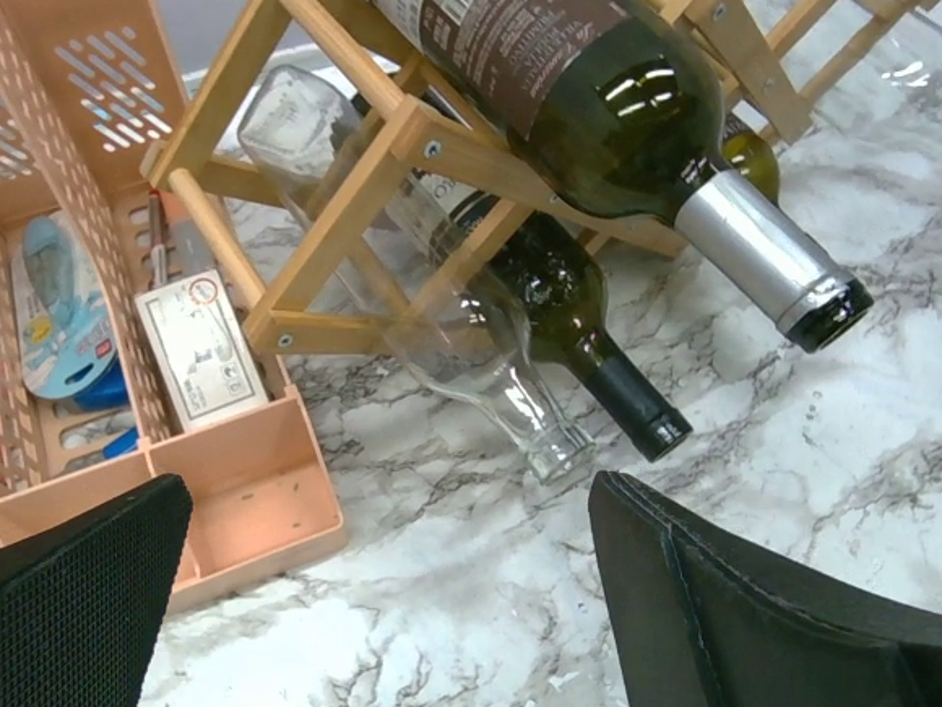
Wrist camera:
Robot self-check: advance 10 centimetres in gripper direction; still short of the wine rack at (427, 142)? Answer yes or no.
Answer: yes
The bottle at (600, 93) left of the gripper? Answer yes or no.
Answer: no
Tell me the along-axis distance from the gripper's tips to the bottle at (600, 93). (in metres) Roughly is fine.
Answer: 0.17 metres
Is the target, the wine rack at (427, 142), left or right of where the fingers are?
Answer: right
